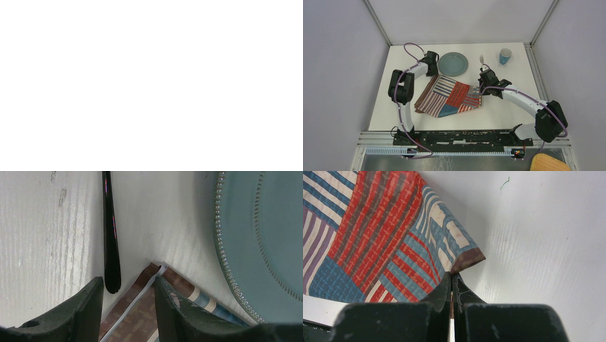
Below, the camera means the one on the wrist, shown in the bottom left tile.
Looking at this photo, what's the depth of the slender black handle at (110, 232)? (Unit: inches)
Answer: 5.4
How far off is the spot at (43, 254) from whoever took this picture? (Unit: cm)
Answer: 13.9
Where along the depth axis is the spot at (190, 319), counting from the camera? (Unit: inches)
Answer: 3.1
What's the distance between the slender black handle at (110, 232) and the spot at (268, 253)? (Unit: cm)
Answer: 10.2
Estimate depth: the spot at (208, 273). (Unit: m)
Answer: 0.157
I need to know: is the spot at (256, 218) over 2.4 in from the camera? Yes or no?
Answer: Yes
